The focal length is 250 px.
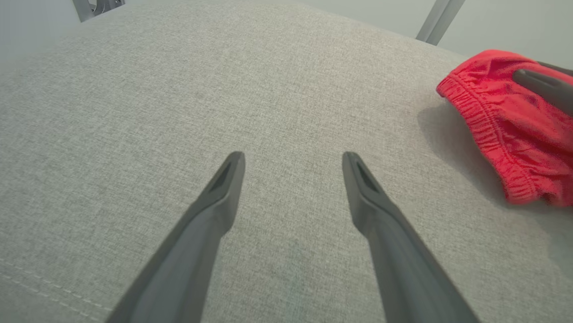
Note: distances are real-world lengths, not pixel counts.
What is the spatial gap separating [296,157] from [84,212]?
0.448ft

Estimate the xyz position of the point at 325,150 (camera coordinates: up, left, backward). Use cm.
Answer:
(0.9, -3.0, -19.0)

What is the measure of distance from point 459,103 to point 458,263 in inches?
4.72

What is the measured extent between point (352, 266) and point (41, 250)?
17.8 centimetres

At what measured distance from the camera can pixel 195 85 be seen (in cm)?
20.7

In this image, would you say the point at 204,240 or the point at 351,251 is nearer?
the point at 204,240

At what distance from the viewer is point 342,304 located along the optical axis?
0.462 ft

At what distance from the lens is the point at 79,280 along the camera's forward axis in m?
0.132

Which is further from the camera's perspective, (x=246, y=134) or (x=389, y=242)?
(x=246, y=134)

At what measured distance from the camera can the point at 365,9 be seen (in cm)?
65.4

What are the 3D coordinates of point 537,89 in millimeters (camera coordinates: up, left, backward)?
(52, -185, -171)

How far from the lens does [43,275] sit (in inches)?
5.16

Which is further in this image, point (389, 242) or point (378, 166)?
point (378, 166)

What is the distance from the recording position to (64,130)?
166 mm

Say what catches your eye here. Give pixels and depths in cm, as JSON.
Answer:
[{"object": "shorts", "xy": [518, 138], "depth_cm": 18.0}]

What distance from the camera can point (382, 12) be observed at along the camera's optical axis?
649 millimetres

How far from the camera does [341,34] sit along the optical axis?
1.061ft

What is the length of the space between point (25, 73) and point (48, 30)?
2.196 ft
